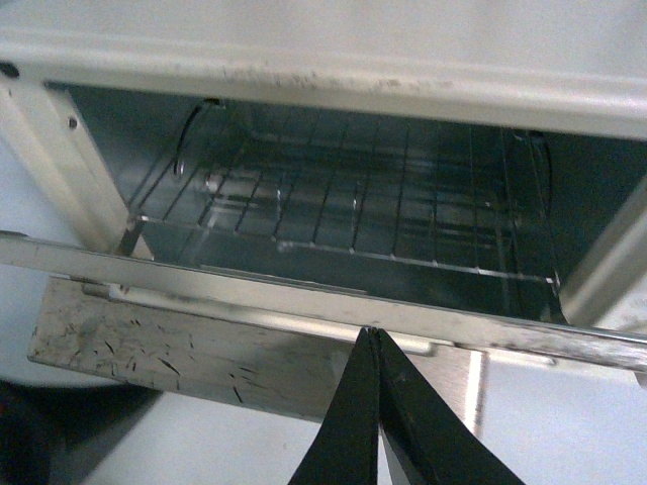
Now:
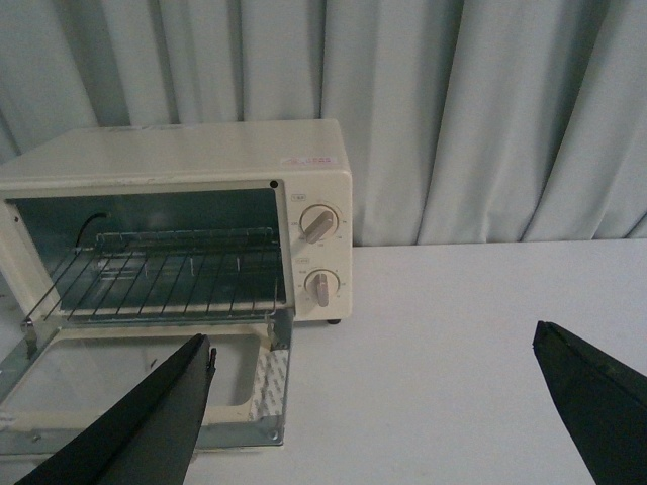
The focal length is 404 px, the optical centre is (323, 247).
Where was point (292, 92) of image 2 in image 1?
out of view
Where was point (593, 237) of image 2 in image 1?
out of view
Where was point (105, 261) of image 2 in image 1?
[218, 181]
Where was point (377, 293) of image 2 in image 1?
out of view
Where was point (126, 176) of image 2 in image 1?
[314, 63]
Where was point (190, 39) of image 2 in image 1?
out of view
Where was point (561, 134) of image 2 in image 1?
out of view
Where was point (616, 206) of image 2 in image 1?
out of view
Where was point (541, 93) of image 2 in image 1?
out of view
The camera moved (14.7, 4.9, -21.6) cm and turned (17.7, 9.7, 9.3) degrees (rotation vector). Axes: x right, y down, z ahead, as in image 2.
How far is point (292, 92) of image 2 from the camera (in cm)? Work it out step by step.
Match in image 1: out of view, so can't triangulate
Estimated depth ≈ 52.3 cm
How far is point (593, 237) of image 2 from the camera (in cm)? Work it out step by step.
Match in image 1: out of view, so can't triangulate
Estimated depth ≈ 64.7 cm
